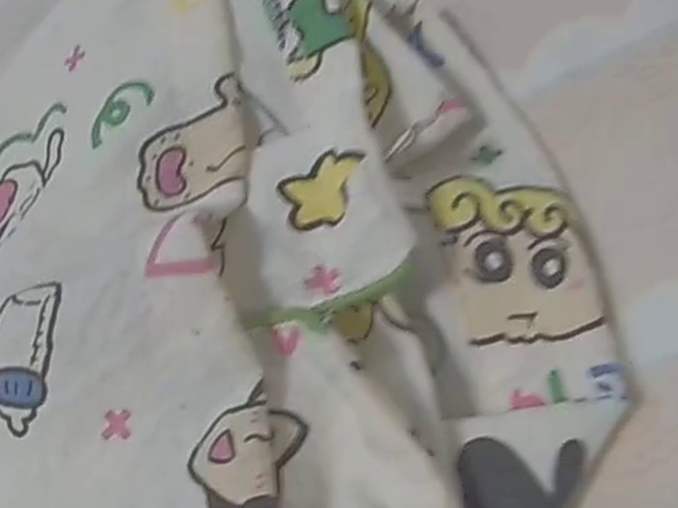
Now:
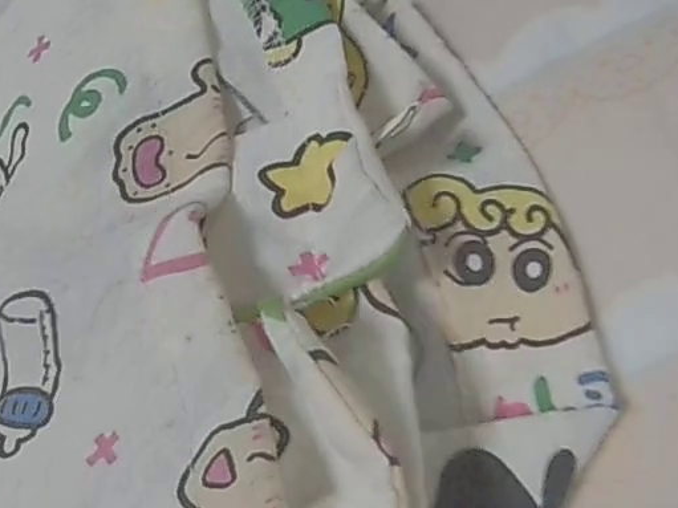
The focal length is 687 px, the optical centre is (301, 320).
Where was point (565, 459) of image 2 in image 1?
[576, 448]
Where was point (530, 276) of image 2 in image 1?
[547, 273]
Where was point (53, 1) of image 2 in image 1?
[99, 9]
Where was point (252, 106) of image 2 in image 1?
[275, 117]
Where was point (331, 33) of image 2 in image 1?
[350, 49]
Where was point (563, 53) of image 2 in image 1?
[587, 61]
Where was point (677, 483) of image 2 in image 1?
out of view
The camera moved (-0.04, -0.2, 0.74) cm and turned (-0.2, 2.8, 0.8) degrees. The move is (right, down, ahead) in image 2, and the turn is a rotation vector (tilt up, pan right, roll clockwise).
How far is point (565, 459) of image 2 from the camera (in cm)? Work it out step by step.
In image 1: (576, 448)
Lens distortion: too large to triangulate
Depth: about 11.6 cm
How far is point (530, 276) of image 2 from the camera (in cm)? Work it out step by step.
In image 1: (547, 273)
Lens distortion: too large to triangulate
Depth: about 13.1 cm
